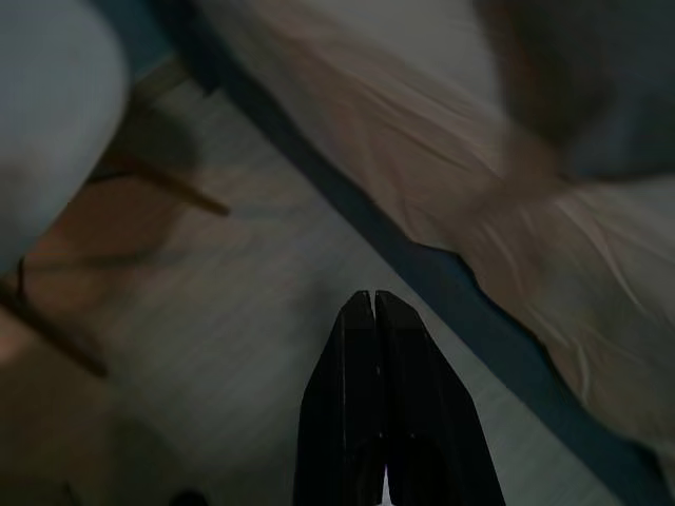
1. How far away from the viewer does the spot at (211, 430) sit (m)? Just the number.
0.785
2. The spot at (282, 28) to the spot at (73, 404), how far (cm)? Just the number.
78.9
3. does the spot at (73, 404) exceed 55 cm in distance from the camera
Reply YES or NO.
YES
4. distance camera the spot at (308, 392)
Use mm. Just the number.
77
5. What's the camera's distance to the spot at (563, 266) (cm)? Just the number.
33.2
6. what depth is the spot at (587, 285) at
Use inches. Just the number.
12.7
